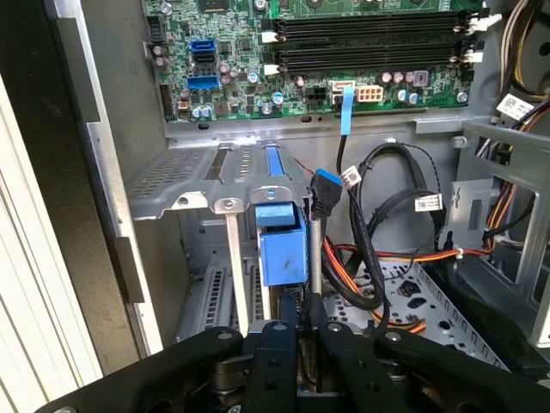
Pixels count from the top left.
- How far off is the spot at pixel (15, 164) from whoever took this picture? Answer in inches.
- 11.6 in
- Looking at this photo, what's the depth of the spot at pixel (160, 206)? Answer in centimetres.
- 15.2 cm
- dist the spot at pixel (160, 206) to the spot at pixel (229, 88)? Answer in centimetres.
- 14.6 cm
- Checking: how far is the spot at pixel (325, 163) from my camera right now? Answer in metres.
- 0.306 m
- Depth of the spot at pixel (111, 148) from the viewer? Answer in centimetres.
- 12.5 cm
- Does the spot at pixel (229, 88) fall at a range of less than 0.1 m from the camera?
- no
